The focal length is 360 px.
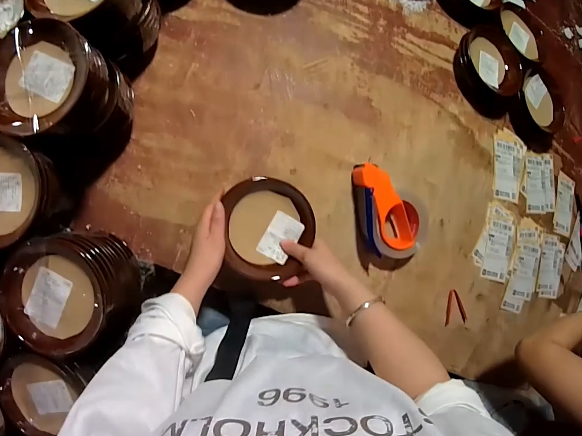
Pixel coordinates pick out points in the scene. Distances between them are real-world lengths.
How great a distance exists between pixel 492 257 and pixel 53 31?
0.82 m

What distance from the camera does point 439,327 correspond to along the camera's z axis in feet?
2.14

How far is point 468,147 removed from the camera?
25.53 inches

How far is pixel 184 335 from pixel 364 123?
453 mm

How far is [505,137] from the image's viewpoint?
0.67 metres

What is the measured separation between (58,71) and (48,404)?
0.44 meters

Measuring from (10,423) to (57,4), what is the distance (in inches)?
22.87

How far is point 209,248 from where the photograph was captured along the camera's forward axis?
0.46 metres

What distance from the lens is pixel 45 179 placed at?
352 mm

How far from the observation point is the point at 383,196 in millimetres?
560

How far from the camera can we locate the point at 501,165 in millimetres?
666

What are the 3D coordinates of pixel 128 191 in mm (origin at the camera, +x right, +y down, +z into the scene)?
(-266, -47, 556)

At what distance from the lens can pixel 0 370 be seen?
12.93 inches

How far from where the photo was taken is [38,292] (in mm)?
360

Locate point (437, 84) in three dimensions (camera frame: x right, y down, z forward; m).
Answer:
(0.296, -0.260, 0.637)

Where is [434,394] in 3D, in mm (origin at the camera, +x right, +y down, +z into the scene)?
(160, 176, 325)

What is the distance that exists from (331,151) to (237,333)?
1.085ft
